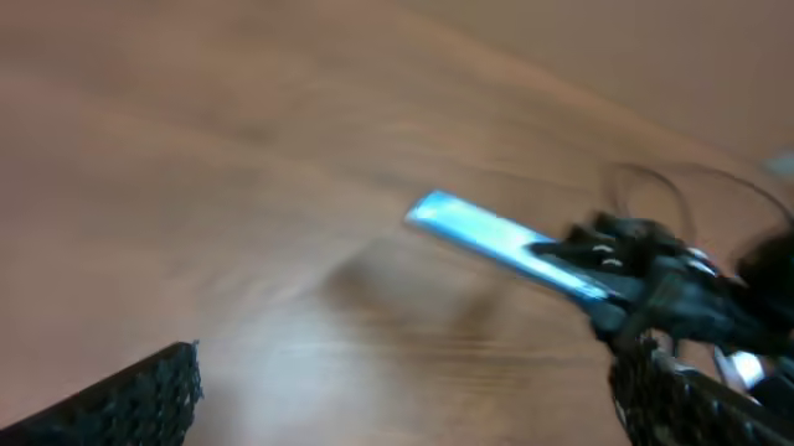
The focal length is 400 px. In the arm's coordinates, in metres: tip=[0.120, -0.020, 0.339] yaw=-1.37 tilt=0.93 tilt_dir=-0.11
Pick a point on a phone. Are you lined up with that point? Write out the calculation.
Phone: pixel (490, 239)
Going straight down, the gripper lands at: (258, 389)
Offset right in the picture ≈ 0.145 m
Offset up in the picture ≈ 0.111 m
Picture right, in the arm's axes = (cos(yaw), sin(yaw)) = (cos(-1.37), sin(-1.37)) = (0.199, -0.980)
Picture up, in the arm's axes = (-sin(yaw), cos(yaw)) = (0.980, 0.199)
Move = offset right × picture right + offset up × picture up = 0.145 × (0.199, -0.980) + 0.111 × (0.980, 0.199) = (0.138, -0.120) m
New position = tip + move = (0.120, -0.020) + (0.138, -0.120) = (0.258, -0.140) m
Distance to move = √(0.138² + (-0.120)²) = 0.183 m
Lined up (within 0.02 m)? 0.183 ≥ 0.02, so no
